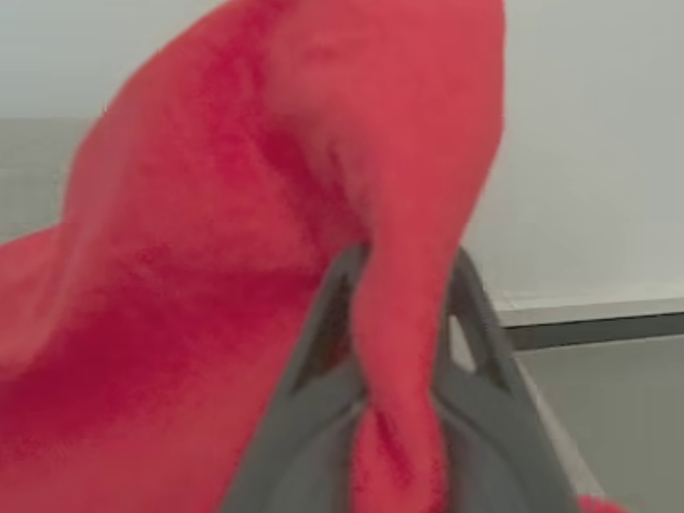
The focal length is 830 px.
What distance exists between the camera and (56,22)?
1.717ft

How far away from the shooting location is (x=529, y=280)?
0.746 metres

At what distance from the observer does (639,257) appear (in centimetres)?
76.0

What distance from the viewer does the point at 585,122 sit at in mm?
652

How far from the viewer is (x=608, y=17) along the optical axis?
0.598m

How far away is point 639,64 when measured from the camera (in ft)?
2.062

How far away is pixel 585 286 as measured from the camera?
30.15 inches

